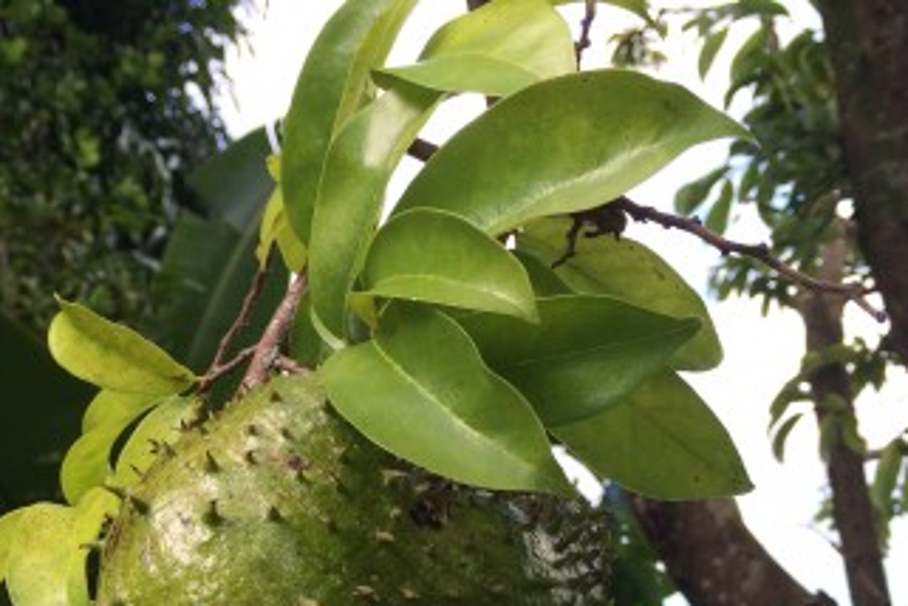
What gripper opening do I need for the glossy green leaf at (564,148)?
Approximately 1.9 inches.
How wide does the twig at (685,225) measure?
About 0.2 inches, judging by the image.
